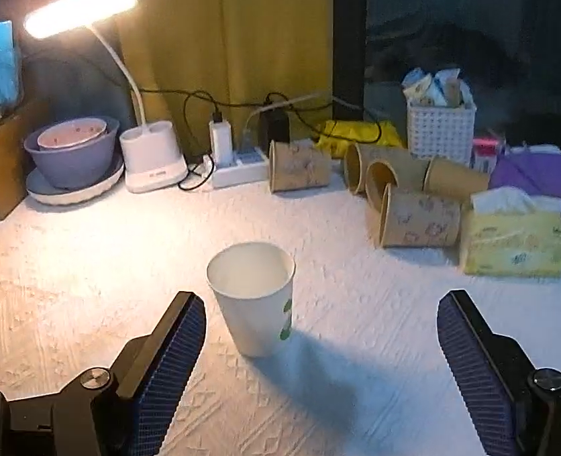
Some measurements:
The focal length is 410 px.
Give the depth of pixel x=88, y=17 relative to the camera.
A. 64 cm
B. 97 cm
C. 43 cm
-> C
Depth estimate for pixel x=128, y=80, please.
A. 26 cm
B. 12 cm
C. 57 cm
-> C
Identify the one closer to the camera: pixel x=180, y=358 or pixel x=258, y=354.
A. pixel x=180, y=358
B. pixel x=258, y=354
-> A
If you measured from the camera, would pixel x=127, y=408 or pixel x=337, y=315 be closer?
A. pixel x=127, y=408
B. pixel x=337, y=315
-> A
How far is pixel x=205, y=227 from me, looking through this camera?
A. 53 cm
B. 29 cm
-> A
